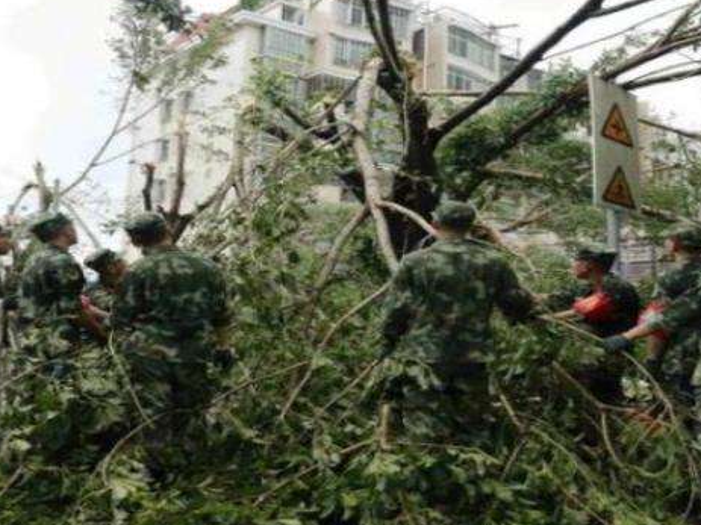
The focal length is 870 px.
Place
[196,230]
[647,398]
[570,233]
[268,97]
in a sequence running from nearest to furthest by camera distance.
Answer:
[647,398] < [196,230] < [268,97] < [570,233]

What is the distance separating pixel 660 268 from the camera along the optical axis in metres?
11.1

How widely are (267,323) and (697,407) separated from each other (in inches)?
97.0

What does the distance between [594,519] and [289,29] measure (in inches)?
1378

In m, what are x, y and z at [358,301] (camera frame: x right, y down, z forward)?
(0.05, 0.27, 6.01)

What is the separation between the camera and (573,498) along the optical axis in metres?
4.06

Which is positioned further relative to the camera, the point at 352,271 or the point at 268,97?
the point at 268,97

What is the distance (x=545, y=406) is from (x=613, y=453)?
1.48 ft

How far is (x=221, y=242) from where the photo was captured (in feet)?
19.5

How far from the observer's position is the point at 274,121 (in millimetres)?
8705

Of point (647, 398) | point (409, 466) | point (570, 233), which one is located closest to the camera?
point (409, 466)

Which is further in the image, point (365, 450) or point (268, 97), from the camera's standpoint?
point (268, 97)

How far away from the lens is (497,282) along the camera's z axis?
4.43m

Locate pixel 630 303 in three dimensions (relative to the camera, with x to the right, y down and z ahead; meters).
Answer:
(1.68, 0.25, 5.25)

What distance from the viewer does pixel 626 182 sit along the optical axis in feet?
16.1

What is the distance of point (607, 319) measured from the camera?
17.0ft

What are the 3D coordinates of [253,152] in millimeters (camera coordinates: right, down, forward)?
(-902, -1028, 8106)

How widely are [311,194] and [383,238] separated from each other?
62cm

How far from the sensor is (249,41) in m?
36.3

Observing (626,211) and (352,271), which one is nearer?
(626,211)

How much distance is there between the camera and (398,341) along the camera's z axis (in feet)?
15.1

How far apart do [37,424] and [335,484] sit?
4.91 ft

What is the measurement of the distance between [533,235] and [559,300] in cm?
537
